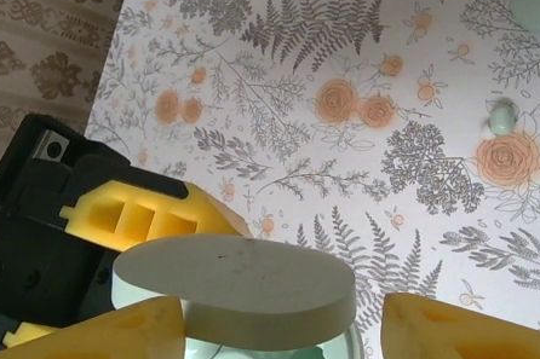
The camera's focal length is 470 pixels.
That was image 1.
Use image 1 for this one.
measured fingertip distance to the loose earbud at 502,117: 28.4 cm
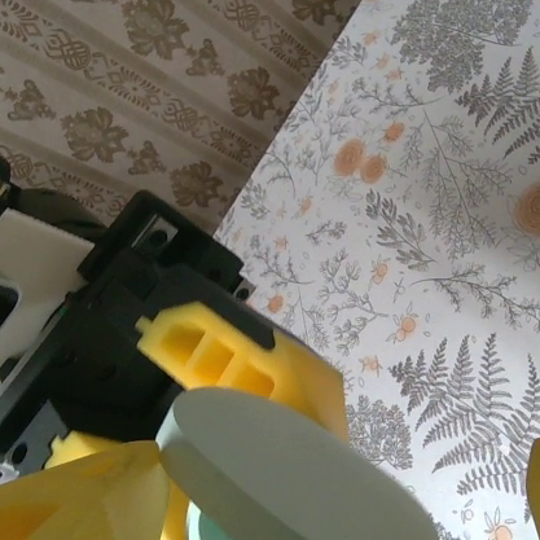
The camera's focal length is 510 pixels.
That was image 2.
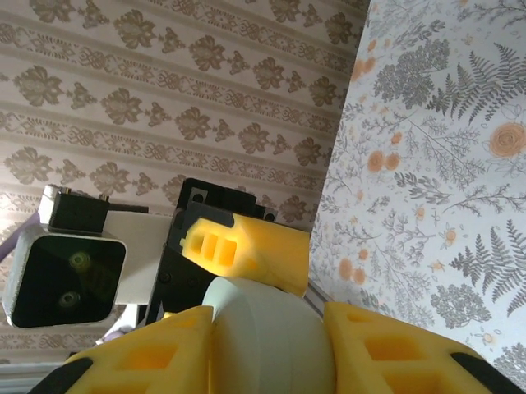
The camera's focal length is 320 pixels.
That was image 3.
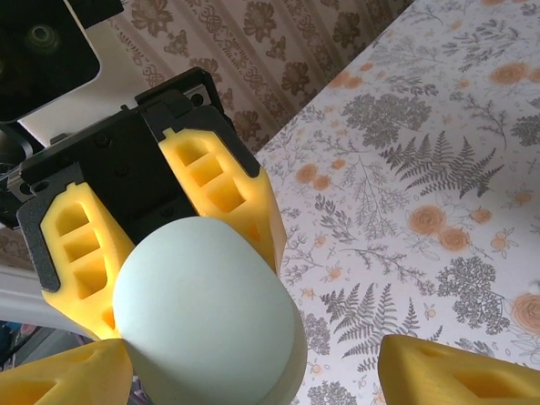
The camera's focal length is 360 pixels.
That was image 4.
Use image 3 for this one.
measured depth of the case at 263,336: 7.1 cm
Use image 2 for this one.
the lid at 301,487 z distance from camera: 9.2 cm
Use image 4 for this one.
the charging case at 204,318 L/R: Left
